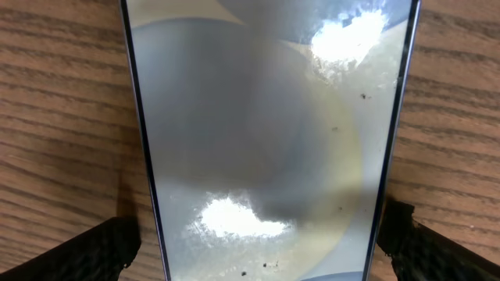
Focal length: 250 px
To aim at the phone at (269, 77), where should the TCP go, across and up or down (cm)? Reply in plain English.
Aiming the tool tip at the phone without moving forward requires 0.6 cm right and 5.7 cm up.
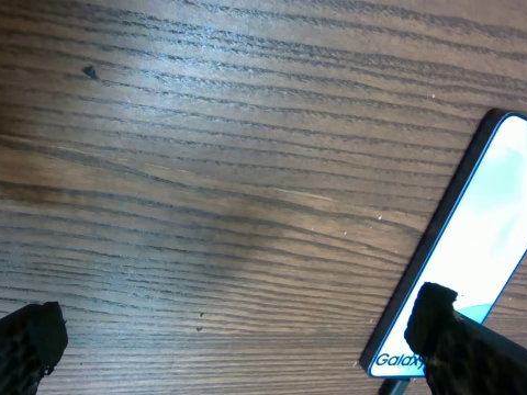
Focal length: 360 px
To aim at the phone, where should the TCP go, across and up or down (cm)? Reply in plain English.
Aiming the tool tip at the phone without moving forward requires 14.5 cm right and 0.5 cm up.
